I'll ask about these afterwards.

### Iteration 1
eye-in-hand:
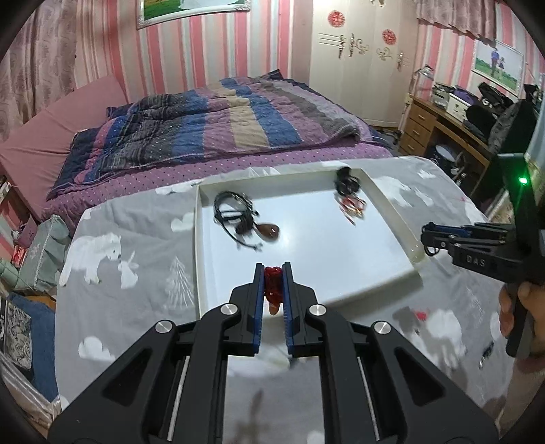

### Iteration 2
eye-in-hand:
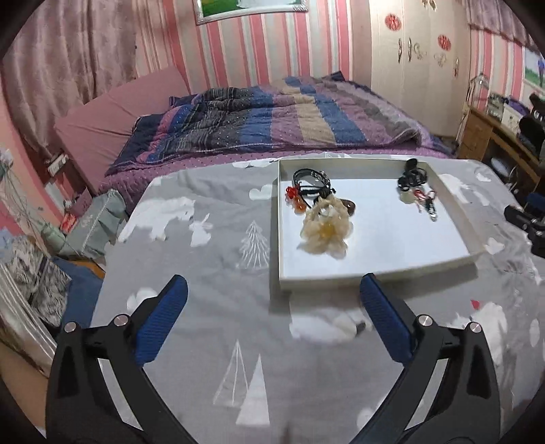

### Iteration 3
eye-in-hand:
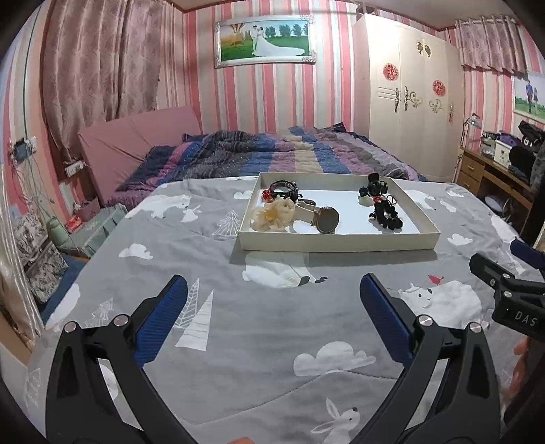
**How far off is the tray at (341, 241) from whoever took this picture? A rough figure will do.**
Its depth is about 29 centimeters.

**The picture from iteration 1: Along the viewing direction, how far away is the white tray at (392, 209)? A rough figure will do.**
The camera is 33 centimeters from the white tray at (392, 209).

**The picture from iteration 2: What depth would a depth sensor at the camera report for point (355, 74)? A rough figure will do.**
It's about 206 centimeters away.

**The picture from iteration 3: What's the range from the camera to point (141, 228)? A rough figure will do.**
Maybe 36 centimeters.

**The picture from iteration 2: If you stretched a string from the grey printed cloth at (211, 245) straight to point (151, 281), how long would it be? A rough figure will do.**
11 centimeters

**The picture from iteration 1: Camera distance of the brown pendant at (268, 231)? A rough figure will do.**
I'd say 32 centimeters.

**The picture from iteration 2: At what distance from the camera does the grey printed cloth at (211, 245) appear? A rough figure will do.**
Looks like 30 centimeters.

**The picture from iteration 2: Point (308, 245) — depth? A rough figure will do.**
It's 28 centimeters away.

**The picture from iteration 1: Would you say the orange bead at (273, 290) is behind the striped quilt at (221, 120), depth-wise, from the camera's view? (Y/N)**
N

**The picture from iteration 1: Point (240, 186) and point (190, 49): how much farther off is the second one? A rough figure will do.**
138 centimeters farther.

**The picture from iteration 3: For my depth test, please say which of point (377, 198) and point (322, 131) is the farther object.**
It's point (322, 131).

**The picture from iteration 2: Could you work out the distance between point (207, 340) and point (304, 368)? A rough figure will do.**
11 centimeters or so.

